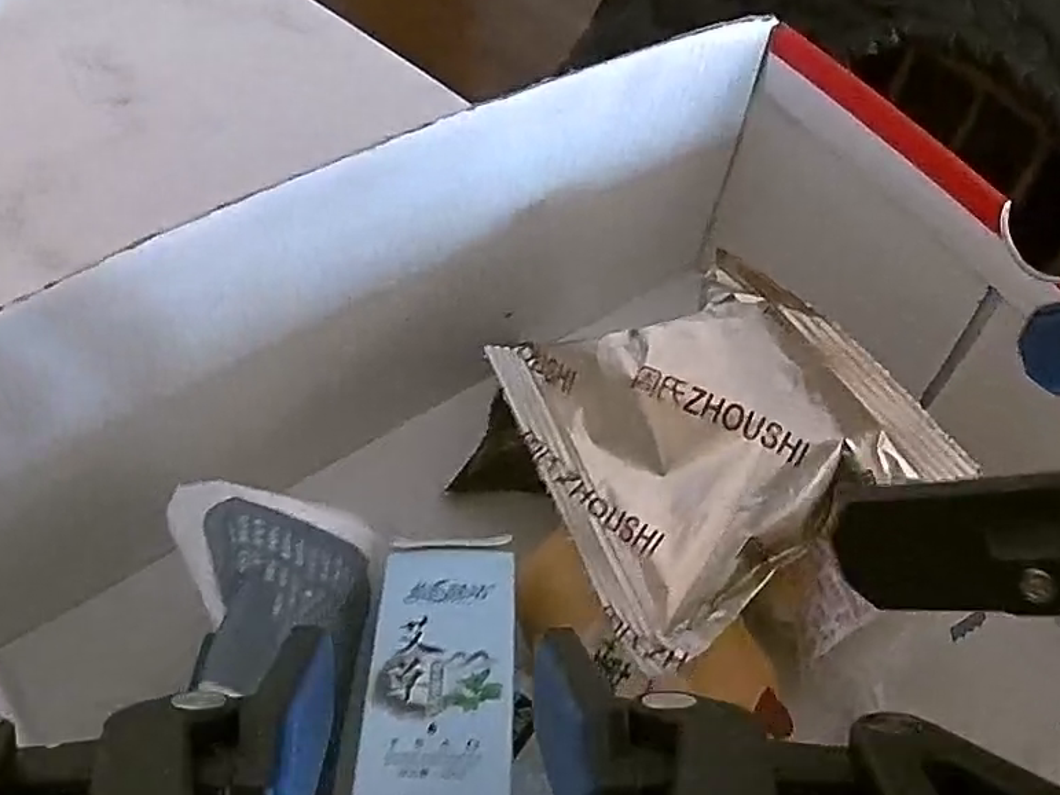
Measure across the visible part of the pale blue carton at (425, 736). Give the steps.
True size ≈ 3.0 cm
Edge pixels: (360, 734), (511, 740)
Apparent size = √((511 − 360)² + (740 − 734)²) = 151 px
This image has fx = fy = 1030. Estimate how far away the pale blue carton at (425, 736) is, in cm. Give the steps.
Distance = focal length × true size / apparent size = 1030 × 3.0 / 151 = 20.5 cm
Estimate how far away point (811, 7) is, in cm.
56.6
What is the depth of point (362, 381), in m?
0.29
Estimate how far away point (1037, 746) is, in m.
0.26
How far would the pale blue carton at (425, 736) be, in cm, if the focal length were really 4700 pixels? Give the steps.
Distance = focal length × true size / apparent size = 4700 × 3.0 / 151 = 93.4 cm
